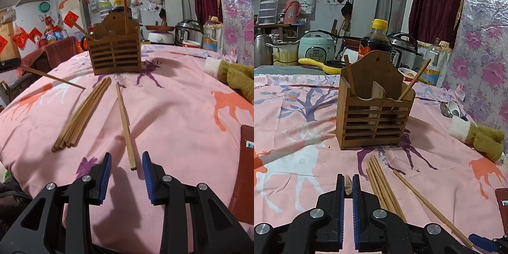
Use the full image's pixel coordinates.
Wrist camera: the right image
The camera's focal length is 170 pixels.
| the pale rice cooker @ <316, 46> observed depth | 827 mm. |
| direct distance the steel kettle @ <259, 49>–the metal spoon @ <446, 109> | 1010 mm. |
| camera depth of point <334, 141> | 366 mm. |
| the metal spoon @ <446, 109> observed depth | 666 mm. |
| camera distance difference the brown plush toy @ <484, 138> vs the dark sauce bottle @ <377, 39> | 102 mm. |
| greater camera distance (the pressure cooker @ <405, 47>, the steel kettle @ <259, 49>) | The pressure cooker. |
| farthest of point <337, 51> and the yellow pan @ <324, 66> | Point <337, 51>. |
